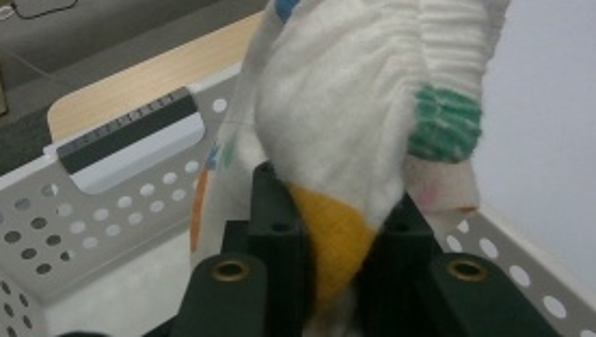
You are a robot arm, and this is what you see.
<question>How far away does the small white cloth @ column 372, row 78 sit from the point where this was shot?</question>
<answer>7.9 cm</answer>
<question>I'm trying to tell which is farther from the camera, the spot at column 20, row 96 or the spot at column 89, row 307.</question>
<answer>The spot at column 20, row 96</answer>
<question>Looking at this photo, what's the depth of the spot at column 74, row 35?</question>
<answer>193.8 cm</answer>
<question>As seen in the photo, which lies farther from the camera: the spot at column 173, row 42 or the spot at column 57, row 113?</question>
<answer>The spot at column 173, row 42</answer>
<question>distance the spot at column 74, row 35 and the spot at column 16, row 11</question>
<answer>49.4 cm</answer>
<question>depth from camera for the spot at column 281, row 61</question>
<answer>8.8 cm</answer>
